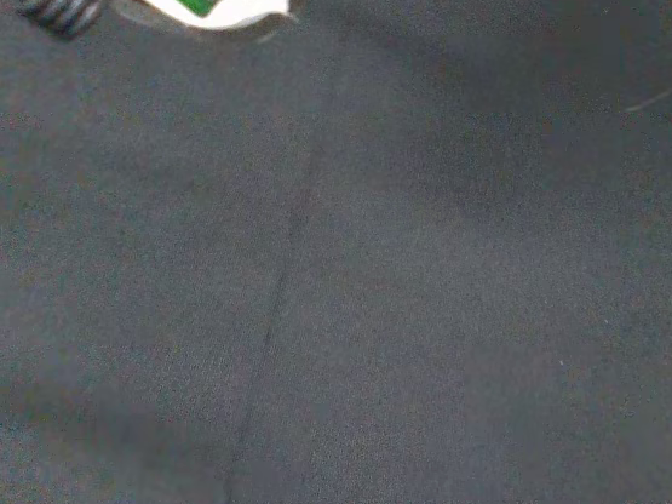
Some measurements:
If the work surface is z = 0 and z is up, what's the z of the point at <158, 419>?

0.0 inches

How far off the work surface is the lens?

8.0 inches

